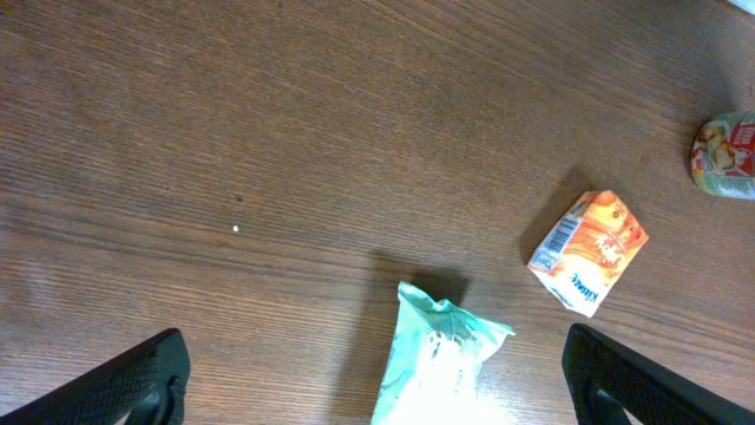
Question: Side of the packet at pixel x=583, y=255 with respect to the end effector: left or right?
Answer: right

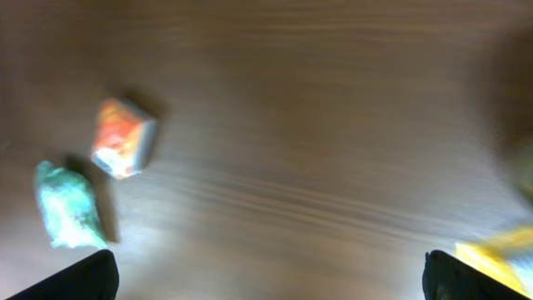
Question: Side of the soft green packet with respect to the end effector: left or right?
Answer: left

